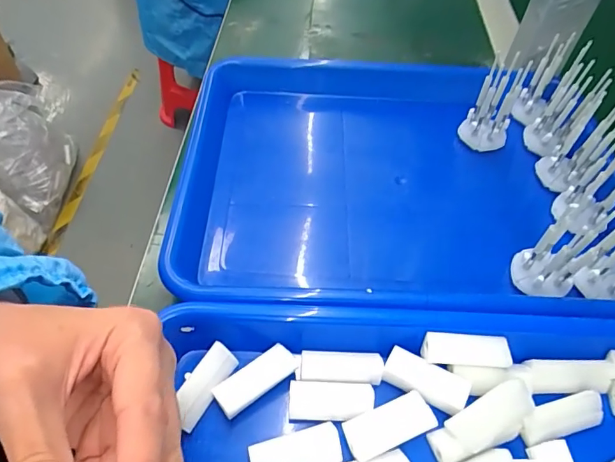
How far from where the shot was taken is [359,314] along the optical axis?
0.851 ft

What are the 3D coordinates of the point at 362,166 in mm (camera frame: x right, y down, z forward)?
(45, -52, 367)

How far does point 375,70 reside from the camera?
1.357ft

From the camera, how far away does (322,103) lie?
0.430 m

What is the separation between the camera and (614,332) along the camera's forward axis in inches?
10.42

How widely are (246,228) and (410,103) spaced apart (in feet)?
0.678

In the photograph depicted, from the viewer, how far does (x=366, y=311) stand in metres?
0.261

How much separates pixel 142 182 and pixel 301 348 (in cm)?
152.9

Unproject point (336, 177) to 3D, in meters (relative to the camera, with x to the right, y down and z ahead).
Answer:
(0.023, -0.042, 0.357)

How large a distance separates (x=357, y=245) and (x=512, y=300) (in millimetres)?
106

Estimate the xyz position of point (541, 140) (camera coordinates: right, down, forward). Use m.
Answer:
(0.197, -0.077, 0.383)

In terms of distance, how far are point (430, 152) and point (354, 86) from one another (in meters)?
0.100

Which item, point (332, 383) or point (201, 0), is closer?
point (332, 383)

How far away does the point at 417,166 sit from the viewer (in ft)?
1.219

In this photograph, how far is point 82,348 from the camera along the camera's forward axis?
0.563ft

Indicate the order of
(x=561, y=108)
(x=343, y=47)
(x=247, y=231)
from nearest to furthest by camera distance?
(x=247, y=231), (x=561, y=108), (x=343, y=47)

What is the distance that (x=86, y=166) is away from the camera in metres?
1.383

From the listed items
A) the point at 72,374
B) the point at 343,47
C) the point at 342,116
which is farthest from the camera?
the point at 343,47

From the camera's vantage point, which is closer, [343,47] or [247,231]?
[247,231]

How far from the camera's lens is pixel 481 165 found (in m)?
0.379

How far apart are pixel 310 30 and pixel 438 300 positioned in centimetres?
35.4

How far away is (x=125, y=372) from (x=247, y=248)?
16.2 cm

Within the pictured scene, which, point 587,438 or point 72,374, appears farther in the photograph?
point 587,438
